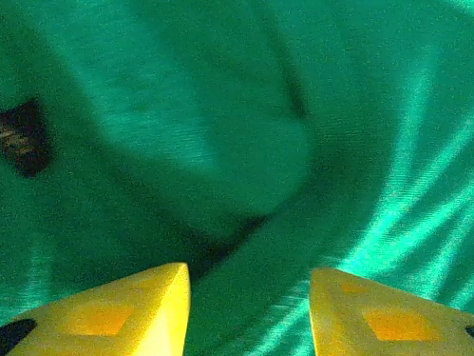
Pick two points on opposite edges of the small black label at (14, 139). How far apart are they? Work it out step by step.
Real size ≈ 1.7 cm
Edge pixels: (6, 110), (24, 176)
Apparent size = sqrt((24 - 6)^2 + (176 - 110)^2) = 68 px
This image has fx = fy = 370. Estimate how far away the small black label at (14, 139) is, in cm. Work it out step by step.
Distance = focal length * real size / apparent size = 370 * 1.7 / 68 = 9.2 cm
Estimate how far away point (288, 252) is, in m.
0.108
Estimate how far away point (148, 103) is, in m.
0.096
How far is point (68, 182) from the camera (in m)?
0.096
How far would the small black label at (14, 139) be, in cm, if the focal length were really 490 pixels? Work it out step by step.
Distance = focal length * real size / apparent size = 490 * 1.7 / 68 = 12.2 cm
